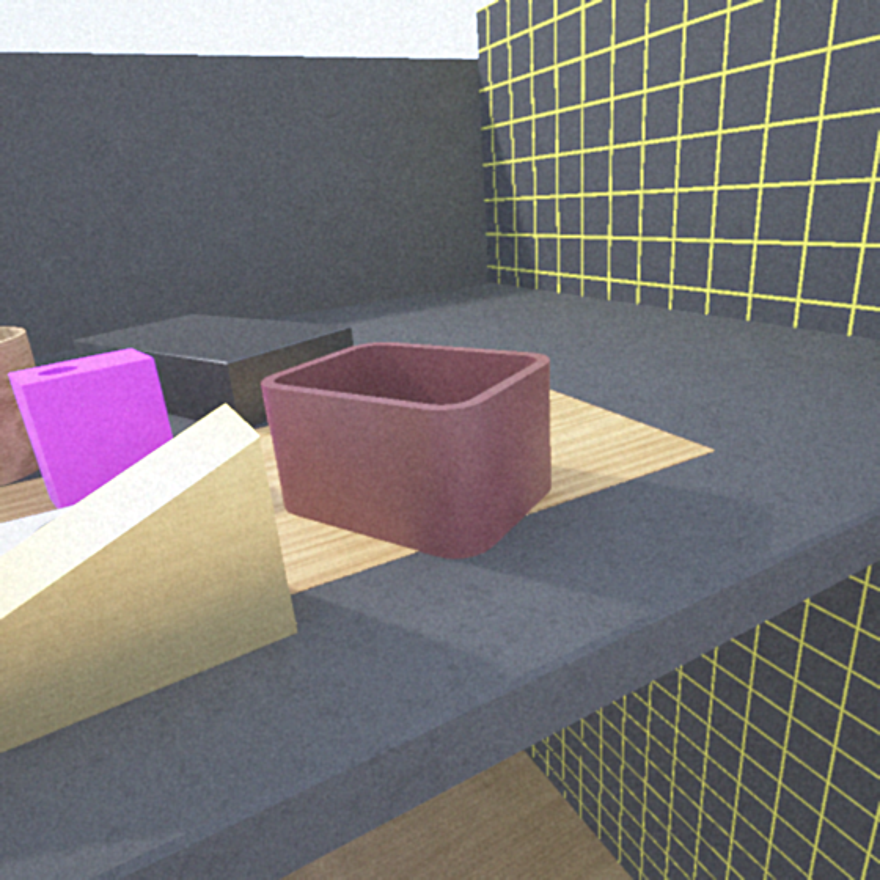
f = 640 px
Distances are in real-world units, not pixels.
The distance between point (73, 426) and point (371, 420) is 16.6 cm.
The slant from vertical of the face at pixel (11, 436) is 4°.
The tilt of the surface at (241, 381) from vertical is 0°.
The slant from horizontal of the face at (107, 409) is 90°.
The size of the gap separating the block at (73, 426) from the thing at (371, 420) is 7.6 cm.
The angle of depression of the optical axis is 21°.
